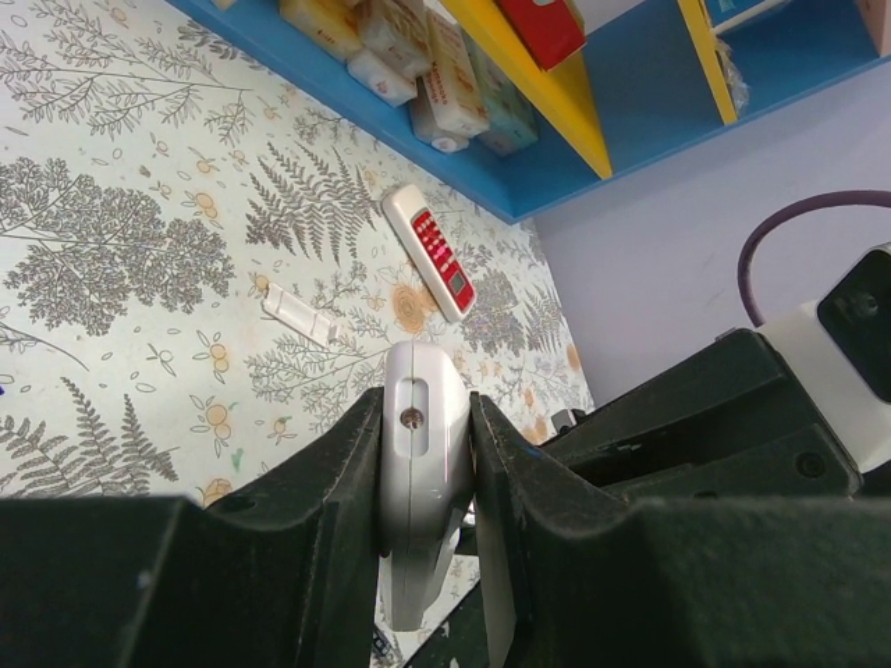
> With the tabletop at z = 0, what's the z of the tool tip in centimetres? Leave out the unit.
18.3
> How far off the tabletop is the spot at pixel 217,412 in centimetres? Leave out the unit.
0.0
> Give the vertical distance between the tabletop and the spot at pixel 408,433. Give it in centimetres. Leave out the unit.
19.8
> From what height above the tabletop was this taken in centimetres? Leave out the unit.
27.0
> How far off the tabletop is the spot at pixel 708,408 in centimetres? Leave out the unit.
23.8
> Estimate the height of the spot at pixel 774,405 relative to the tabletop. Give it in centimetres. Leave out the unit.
25.6
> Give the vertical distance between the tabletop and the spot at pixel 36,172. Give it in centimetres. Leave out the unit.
0.0
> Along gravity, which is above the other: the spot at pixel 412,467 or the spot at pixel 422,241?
spot at pixel 412,467
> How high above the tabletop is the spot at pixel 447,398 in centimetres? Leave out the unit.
20.3
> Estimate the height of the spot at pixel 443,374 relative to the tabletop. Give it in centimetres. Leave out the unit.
20.3
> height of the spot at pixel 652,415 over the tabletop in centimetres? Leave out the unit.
22.2
